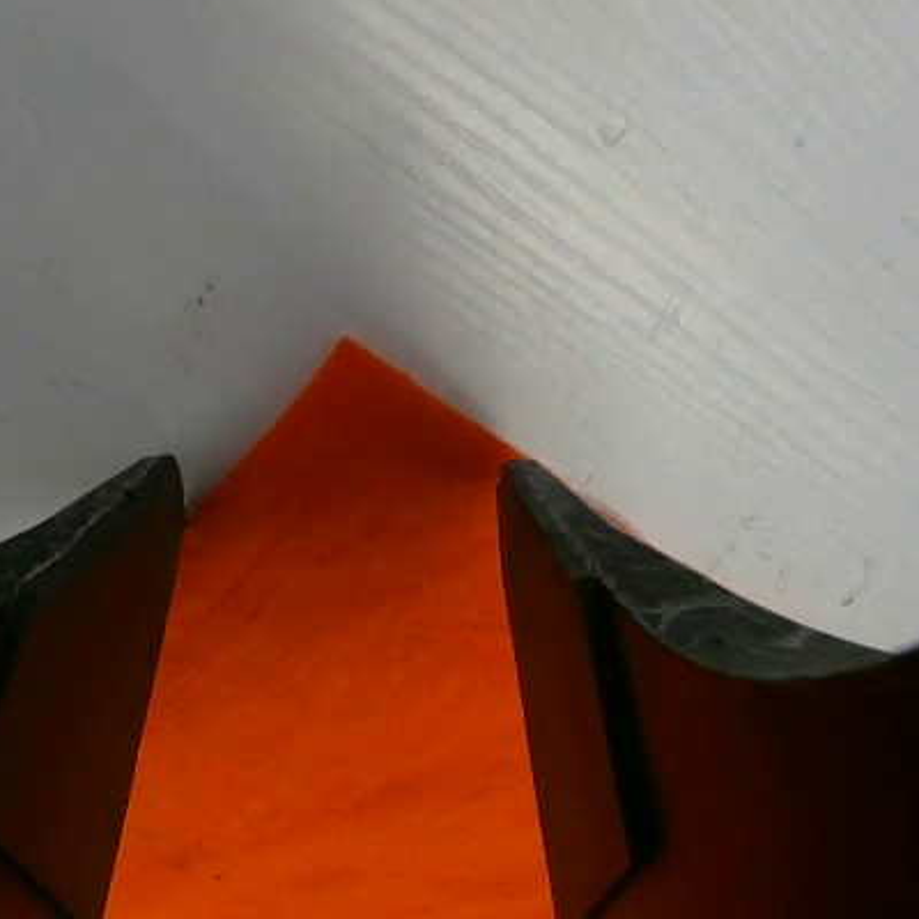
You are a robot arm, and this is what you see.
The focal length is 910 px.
Measured from the fingertips, the orange cloth near x=331, y=770 is 6.8 centimeters away.
